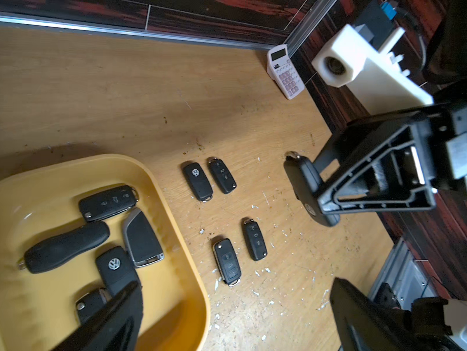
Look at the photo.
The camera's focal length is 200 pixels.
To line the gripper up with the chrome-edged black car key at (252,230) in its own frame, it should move 33 millimeters to the right and 162 millimeters down.
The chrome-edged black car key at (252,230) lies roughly 279 millimeters from the fingertips.
